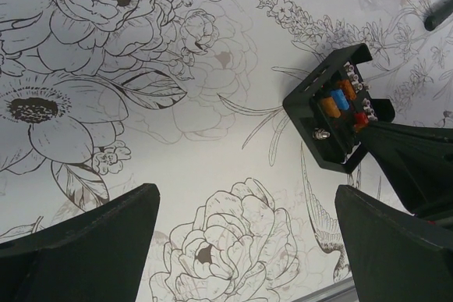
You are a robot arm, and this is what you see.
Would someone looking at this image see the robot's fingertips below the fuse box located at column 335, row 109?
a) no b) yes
b) yes
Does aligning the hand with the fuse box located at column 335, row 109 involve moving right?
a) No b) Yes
b) Yes
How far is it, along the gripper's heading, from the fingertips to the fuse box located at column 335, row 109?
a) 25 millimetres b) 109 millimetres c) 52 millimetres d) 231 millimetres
b) 109 millimetres
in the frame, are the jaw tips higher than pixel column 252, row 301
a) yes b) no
a) yes
